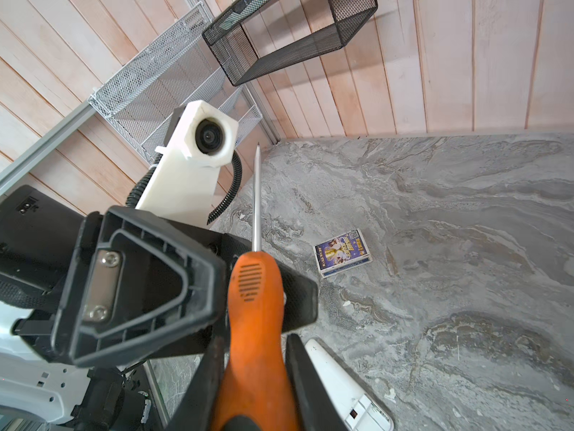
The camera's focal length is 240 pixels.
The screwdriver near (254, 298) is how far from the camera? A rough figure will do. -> around 9 centimeters
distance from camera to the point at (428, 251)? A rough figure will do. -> around 40 centimeters
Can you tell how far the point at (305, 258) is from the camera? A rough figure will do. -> around 49 centimeters
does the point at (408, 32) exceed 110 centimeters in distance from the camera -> no
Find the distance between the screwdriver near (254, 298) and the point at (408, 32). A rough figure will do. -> around 56 centimeters
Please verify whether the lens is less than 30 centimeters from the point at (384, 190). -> no
